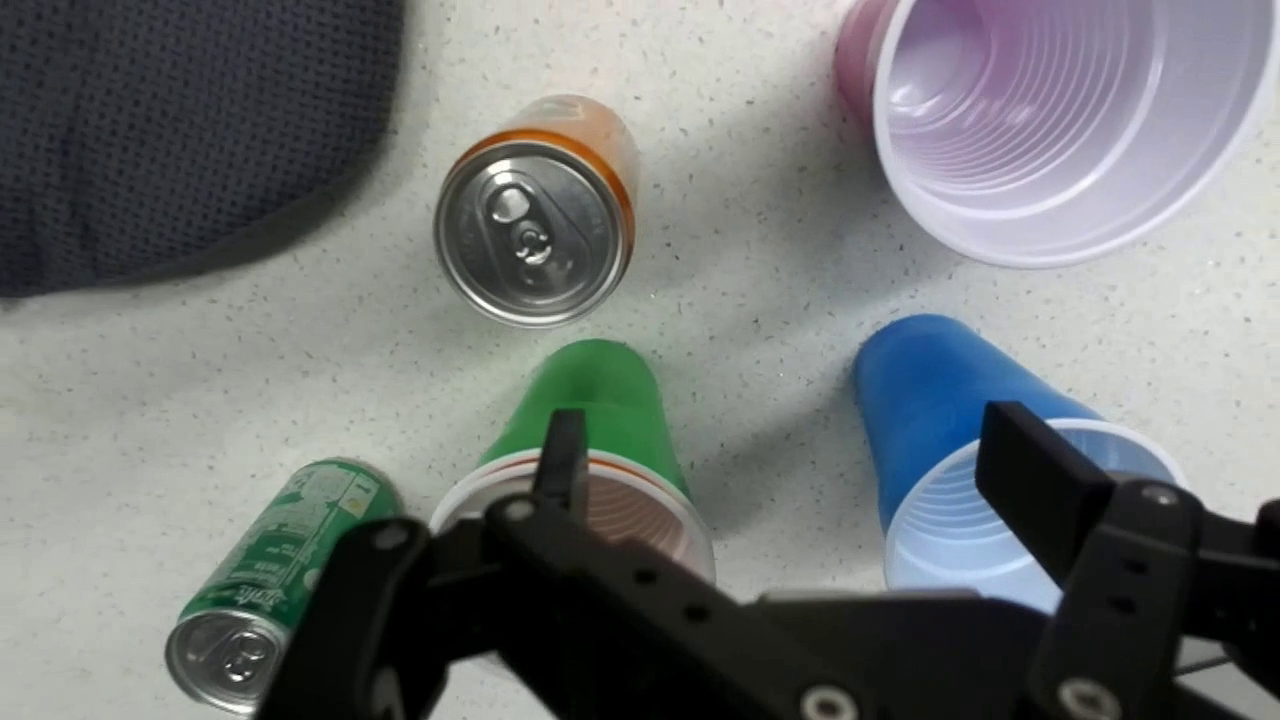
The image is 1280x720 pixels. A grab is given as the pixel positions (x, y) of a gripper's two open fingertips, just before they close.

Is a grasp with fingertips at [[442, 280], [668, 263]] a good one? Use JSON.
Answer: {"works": true}

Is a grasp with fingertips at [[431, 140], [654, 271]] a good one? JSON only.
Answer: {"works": true}

